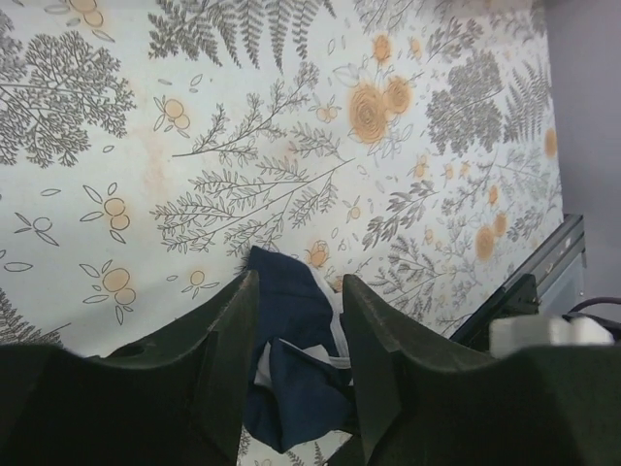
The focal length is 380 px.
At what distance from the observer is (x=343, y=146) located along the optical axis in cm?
28.0

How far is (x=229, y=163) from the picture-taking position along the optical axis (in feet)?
0.739

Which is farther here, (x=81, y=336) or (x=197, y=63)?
(x=197, y=63)

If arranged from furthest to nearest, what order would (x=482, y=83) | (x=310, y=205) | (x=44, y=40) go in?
(x=482, y=83), (x=310, y=205), (x=44, y=40)

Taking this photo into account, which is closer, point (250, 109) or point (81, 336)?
point (81, 336)

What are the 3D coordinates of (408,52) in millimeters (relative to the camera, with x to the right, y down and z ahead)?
(90, -156, 320)

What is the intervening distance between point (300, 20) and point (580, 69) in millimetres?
464

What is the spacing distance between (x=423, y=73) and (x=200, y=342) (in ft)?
1.083

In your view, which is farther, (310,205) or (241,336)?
(310,205)

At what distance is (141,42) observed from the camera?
19.1cm

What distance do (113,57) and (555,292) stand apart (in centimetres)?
62.2

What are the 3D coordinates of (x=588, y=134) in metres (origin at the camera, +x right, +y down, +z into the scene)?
(0.404, -0.144, 0.532)

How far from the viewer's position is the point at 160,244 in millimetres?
203

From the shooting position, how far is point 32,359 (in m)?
0.033

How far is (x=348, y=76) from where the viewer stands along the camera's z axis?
0.919 feet

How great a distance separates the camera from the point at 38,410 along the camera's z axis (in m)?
0.032

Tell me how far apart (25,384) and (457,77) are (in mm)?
414

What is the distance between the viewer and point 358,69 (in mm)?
285

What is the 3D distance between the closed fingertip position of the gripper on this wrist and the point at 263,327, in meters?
0.088

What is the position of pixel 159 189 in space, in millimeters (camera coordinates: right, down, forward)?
(-76, -25, 201)

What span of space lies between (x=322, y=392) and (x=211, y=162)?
0.154 meters

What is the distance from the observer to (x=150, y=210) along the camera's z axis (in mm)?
199

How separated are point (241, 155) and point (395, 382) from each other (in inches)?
7.39

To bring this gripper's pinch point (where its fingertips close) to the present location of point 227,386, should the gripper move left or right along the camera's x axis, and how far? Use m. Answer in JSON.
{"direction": "left", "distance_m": 0.017}

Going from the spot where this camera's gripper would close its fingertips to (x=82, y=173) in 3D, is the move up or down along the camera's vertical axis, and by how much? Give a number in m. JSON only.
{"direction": "up", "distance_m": 0.048}

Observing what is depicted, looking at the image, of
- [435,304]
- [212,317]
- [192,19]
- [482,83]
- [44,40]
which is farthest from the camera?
[482,83]

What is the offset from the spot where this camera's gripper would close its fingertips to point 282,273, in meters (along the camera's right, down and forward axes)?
(-0.011, 0.005, 0.090)
